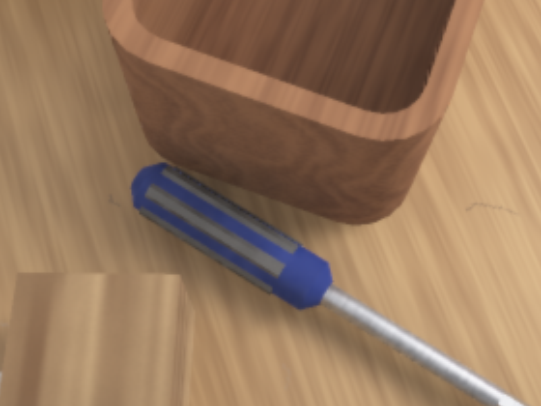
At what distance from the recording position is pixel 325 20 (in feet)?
0.700

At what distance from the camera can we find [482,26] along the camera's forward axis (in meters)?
0.216

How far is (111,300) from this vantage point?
15.9 cm

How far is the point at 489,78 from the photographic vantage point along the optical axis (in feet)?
0.695

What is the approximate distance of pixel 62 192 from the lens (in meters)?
0.203

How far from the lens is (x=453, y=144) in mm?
206

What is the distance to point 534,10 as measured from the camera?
0.715 ft

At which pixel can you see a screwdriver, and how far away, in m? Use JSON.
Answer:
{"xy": [296, 275], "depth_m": 0.184}

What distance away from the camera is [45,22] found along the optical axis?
0.709ft
